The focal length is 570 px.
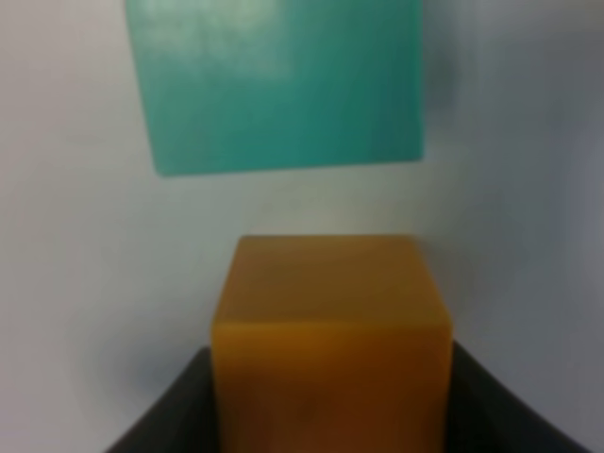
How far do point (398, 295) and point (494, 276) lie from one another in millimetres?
35

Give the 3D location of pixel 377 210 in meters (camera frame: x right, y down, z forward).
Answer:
(0.017, -0.004, 0.133)

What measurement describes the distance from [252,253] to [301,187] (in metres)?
0.019

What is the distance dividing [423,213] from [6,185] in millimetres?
96

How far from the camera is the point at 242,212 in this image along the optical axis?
134mm

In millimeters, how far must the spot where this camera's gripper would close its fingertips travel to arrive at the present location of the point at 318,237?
32

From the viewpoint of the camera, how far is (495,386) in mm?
110

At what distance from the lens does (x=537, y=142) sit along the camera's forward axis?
0.127 metres

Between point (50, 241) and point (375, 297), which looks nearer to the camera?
point (375, 297)

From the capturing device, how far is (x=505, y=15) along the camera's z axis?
11.8 centimetres

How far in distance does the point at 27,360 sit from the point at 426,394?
0.100 meters

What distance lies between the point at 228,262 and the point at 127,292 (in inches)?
1.01

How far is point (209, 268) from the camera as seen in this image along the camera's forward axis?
0.456ft

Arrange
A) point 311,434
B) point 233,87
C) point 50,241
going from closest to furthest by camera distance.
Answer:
point 233,87 → point 311,434 → point 50,241

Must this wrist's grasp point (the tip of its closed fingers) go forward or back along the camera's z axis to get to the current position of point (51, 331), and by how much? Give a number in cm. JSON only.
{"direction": "forward", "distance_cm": 2.5}

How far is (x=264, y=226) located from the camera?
13.5 cm

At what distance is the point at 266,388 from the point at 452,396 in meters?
0.036

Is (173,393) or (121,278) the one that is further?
(121,278)

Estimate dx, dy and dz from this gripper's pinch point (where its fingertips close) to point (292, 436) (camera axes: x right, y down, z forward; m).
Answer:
(-0.005, 0.011, -0.006)

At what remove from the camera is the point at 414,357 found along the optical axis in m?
0.108

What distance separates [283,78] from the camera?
0.307 feet

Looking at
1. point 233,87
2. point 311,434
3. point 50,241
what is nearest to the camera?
point 233,87

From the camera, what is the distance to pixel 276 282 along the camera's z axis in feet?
0.389

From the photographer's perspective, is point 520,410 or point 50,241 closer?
point 520,410

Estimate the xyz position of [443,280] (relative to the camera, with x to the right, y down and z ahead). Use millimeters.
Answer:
(33, 13, 137)

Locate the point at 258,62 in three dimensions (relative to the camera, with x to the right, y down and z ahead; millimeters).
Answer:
(-7, -27, 93)

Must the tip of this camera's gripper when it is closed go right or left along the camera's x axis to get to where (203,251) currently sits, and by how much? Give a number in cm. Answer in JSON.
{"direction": "left", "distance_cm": 2.7}
